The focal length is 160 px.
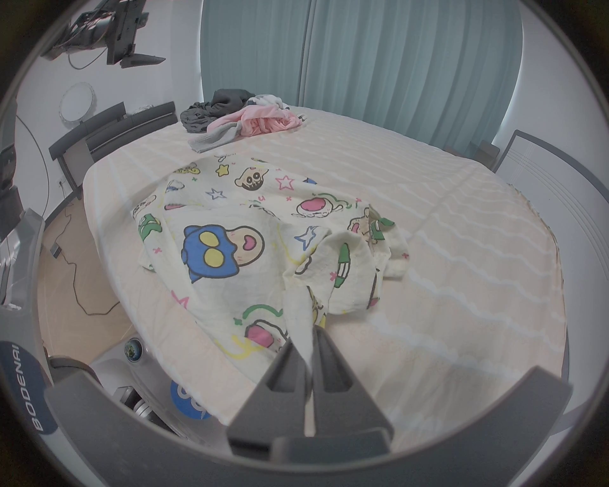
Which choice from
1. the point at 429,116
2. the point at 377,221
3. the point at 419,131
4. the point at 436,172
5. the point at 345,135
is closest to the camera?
the point at 377,221

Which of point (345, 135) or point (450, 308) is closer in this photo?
point (450, 308)

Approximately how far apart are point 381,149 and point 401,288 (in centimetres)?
54.5

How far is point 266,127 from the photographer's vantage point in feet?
1.598

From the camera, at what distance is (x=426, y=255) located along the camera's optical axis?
20.3 centimetres

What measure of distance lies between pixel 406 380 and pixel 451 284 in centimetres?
14.4

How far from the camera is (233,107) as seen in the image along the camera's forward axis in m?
0.469

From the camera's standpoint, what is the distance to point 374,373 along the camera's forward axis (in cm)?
11.1

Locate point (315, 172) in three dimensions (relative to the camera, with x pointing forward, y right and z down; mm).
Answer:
(315, 23, -142)

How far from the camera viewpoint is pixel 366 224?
6.05 inches

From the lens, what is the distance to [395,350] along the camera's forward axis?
0.403 feet

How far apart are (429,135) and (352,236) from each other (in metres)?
1.643

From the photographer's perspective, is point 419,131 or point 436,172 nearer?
point 436,172

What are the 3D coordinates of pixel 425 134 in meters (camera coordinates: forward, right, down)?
(1.034, 1.036, -0.921)

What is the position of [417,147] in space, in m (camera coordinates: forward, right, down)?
(0.694, 0.613, -0.516)

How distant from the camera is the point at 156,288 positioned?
136mm

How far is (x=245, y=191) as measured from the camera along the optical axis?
0.220 metres

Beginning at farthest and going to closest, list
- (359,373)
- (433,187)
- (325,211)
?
(433,187), (325,211), (359,373)

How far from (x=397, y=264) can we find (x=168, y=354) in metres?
0.239

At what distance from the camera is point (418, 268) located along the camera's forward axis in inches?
7.37

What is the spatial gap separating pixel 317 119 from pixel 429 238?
0.868 m

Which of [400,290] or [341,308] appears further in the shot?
[400,290]

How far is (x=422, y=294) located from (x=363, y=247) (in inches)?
4.67
